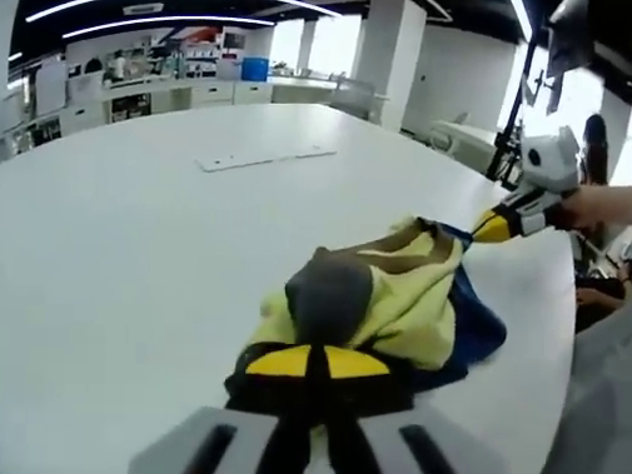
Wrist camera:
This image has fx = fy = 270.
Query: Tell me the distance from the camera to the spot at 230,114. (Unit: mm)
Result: 760
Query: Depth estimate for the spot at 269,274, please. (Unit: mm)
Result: 246
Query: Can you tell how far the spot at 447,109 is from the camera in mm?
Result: 4222
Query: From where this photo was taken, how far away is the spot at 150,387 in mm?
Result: 136
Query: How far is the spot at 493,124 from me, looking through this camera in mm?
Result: 3667
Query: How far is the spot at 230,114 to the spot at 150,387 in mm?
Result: 815
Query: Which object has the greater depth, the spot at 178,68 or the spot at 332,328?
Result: spot at 178,68
